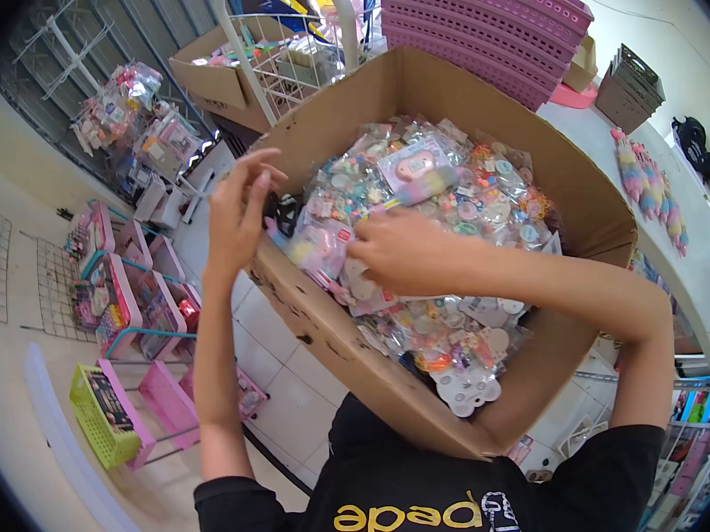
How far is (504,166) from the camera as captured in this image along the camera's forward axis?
0.311 metres

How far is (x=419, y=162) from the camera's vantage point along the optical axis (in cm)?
33.8

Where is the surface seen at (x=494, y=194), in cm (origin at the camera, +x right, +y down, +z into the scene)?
(17.9, -9.2, 31.1)

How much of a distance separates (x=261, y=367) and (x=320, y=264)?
113.1 cm

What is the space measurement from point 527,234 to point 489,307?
0.107m

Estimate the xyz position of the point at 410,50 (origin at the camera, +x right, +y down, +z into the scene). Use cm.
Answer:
(7.2, -29.1, 27.9)

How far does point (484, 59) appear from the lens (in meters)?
0.229

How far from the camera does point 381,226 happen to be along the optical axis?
0.224 m

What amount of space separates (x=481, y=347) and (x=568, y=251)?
21.0cm

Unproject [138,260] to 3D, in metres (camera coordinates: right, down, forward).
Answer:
(-1.088, -0.018, 1.050)

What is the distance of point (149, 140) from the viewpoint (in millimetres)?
832

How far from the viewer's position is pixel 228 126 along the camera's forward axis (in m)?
0.988

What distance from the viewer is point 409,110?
0.393 meters

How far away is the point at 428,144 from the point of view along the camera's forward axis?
0.347 m

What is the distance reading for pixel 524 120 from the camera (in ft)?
0.816
